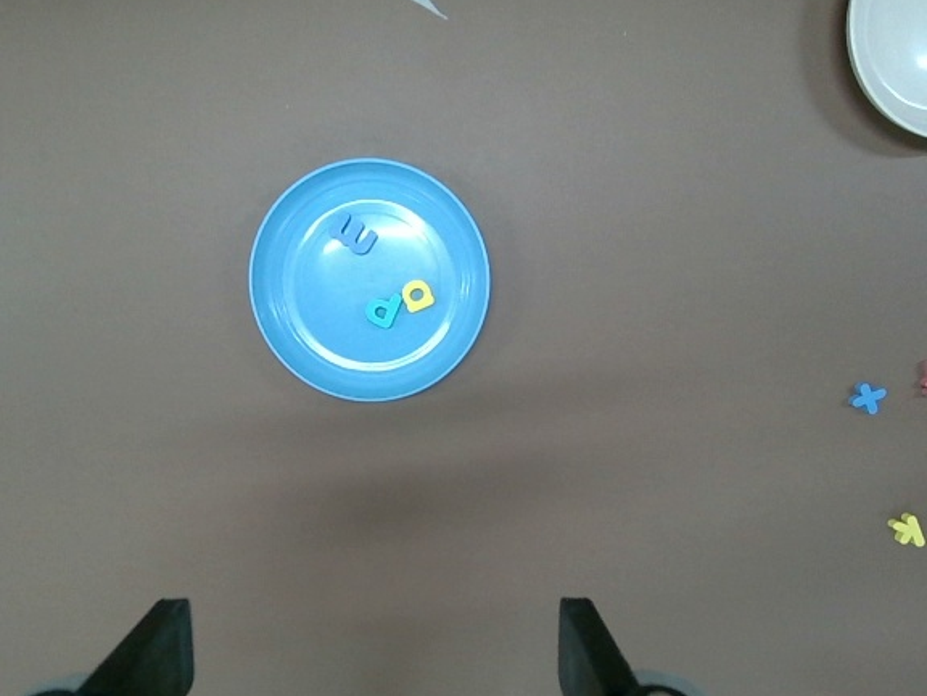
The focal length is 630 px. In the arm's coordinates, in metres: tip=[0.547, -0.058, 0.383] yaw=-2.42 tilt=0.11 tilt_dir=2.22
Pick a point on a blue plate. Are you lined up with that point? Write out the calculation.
Blue plate: at (370, 273)
Going straight down, the gripper lands at: (408, 362)
Error right in the image ≈ -0.030 m
Error up in the image ≈ 0.077 m
Image right, in the arm's axes = (cos(yaw), sin(yaw)) = (cos(-2.42), sin(-2.42)) = (-0.751, -0.661)
Image up, in the arm's axes = (-sin(yaw), cos(yaw)) = (0.661, -0.751)
Move = error right · image right + error up · image up = -0.030 · (-0.751, -0.661) + 0.077 · (0.661, -0.751) = (0.073, -0.038) m
New position = tip + move = (0.547, -0.058) + (0.073, -0.038) = (0.620, -0.096) m
Distance to move = √(0.073² + (-0.038)²) = 0.082 m
Lined up (within 0.02 m)? 0.082 ≥ 0.02, so no
